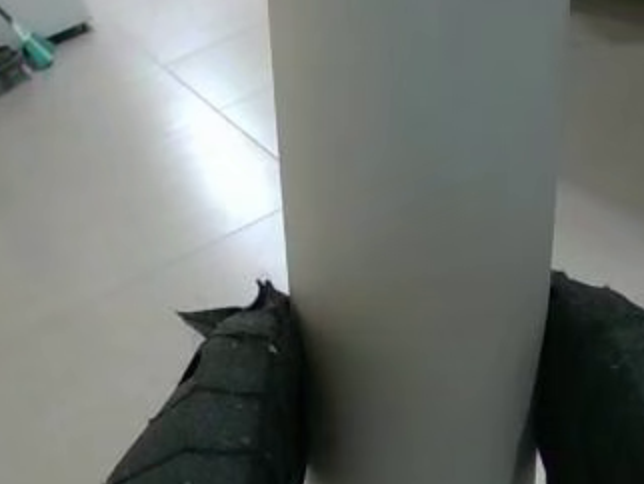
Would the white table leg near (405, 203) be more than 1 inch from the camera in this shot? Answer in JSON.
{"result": true}
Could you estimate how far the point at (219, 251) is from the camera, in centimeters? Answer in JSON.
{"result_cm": 113}
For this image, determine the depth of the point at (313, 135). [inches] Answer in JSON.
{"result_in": 3}
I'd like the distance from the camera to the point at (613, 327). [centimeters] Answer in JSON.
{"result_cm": 8}
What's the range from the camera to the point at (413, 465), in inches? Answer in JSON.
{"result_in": 3}
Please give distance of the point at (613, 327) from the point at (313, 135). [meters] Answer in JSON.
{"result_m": 0.04}
